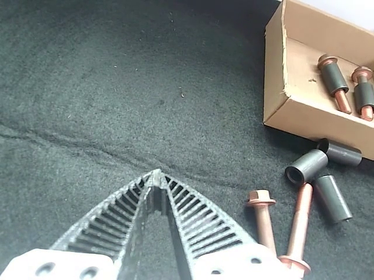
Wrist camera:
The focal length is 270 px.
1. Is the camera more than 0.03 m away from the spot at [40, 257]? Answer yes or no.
yes
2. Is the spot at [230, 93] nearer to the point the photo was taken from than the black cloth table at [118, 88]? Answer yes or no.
no
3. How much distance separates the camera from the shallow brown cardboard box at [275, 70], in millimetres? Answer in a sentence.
The camera sees the shallow brown cardboard box at [275, 70] at a depth of 243 mm.
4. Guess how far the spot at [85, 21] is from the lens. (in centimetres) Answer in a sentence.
The z-distance from the camera to the spot at [85, 21] is 23.5 cm.
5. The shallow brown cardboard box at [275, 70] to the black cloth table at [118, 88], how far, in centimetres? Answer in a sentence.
From the shallow brown cardboard box at [275, 70] to the black cloth table at [118, 88] it is 14.1 cm.
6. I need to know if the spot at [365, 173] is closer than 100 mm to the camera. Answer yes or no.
no
